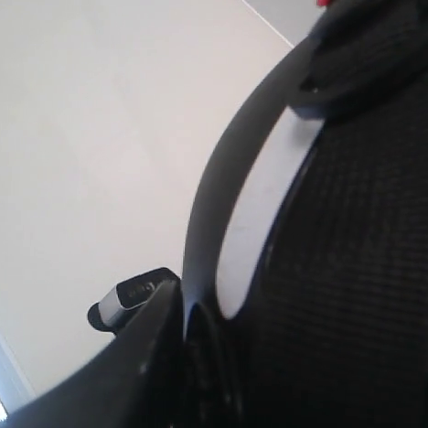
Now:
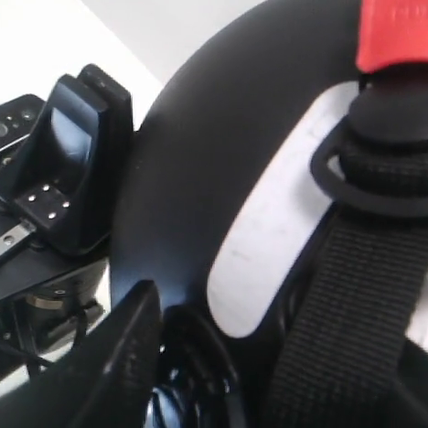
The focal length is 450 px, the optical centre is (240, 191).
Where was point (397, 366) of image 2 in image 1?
on the gripper
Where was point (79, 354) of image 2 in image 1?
on the gripper
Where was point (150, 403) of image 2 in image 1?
moved
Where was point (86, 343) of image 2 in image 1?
on the gripper
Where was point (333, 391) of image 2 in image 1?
on the gripper
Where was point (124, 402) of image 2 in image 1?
on the gripper
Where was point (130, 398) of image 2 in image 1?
on the gripper
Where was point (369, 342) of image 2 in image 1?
on the gripper
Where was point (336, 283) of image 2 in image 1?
on the gripper
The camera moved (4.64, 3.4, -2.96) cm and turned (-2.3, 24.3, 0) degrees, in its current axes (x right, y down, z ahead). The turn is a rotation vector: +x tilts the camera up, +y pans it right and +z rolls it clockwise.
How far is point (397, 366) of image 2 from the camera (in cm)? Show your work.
Same point in image 1: it moves with the camera, so can't triangulate
Depth by eye ~ 7.3 cm
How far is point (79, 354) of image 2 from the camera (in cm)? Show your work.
Same point in image 1: it moves with the camera, so can't triangulate
Depth by eye ~ 8.1 cm
